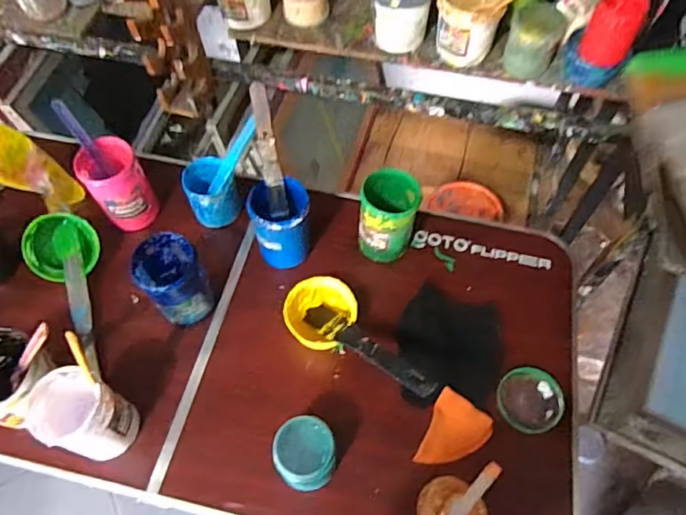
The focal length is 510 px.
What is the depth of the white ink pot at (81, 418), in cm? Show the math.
Opposite edges: (33, 386), (128, 448)
Real size ≈ 16.1 cm
Size in pixels = √((128 - 33)² + (448 - 386)²) = 113 px
Depth = focal length × real size / size in pixels = 510 × 16.1 / 113 = 72.7 cm
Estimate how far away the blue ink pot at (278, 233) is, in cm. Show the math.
Opposite edges: (286, 176), (286, 269)
Real size ≈ 15.9 cm
Size in pixels = 269 - 176 = 93 px
Depth = focal length × real size / size in pixels = 510 × 15.9 / 93 = 87.2 cm
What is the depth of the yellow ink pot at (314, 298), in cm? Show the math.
Opposite edges: (282, 313), (357, 313)
Real size ≈ 12.4 cm
Size in pixels = 357 - 282 = 75 px
Depth = focal length × real size / size in pixels = 510 × 12.4 / 75 = 84.3 cm
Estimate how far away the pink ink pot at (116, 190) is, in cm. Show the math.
Opposite edges: (95, 139), (143, 230)
Real size ≈ 18.4 cm
Size in pixels = √((143 - 95)² + (230 - 139)²) = 103 px
Depth = focal length × real size / size in pixels = 510 × 18.4 / 103 = 91.1 cm
